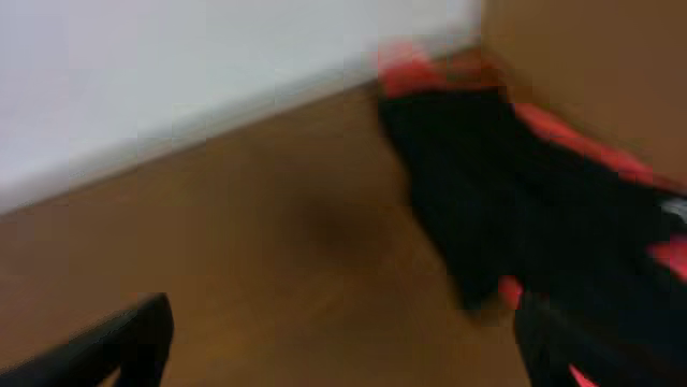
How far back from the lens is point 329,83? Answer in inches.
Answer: 23 in
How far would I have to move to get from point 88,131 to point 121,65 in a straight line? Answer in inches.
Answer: 4 in
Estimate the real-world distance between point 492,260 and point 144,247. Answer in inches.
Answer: 17 in
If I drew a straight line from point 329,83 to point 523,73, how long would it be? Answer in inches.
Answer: 13 in
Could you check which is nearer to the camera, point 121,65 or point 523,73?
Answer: point 121,65
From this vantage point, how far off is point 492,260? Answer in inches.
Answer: 16 in
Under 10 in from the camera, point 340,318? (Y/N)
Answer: N
